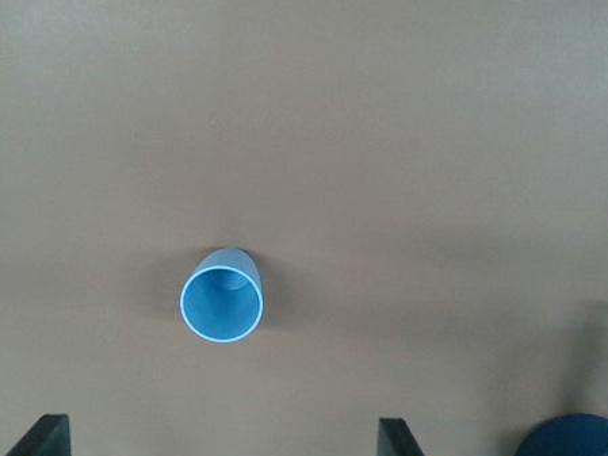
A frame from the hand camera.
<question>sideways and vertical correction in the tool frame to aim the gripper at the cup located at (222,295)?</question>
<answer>Left 0.030 meters, then down 0.049 meters.</answer>
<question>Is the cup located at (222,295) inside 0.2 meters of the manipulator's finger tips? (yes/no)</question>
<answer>No.</answer>
